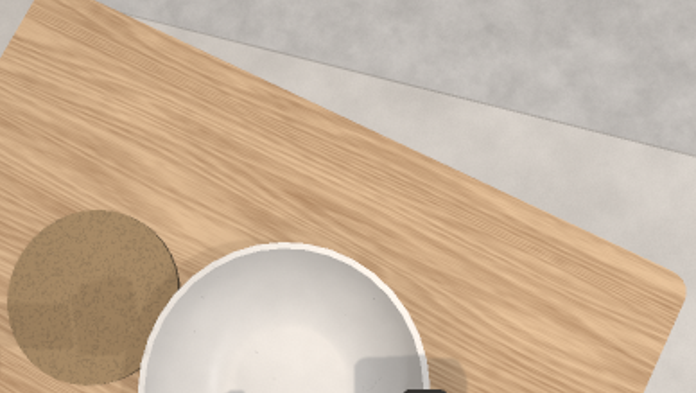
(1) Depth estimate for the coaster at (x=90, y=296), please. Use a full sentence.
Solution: The coaster at (x=90, y=296) lies at roughly 350 mm from the camera.
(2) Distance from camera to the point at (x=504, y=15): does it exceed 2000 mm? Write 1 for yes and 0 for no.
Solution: 0
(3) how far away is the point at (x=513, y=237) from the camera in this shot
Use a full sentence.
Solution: The point at (x=513, y=237) appears at a camera distance of 346 mm.
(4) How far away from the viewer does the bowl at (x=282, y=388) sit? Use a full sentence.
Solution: The distance from the camera to the bowl at (x=282, y=388) comes out to 334 mm.
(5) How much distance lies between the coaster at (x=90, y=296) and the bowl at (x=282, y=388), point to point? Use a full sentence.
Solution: distance from the coaster at (x=90, y=296) to the bowl at (x=282, y=388) is roughly 114 mm
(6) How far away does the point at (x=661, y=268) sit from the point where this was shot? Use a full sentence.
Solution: The point at (x=661, y=268) appears at a camera distance of 339 mm.
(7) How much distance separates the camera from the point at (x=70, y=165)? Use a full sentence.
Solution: The point at (x=70, y=165) has a depth from the camera of 370 mm.
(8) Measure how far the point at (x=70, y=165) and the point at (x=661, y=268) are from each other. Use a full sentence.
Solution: The distance separating the point at (x=70, y=165) and the point at (x=661, y=268) is roughly 320 mm.
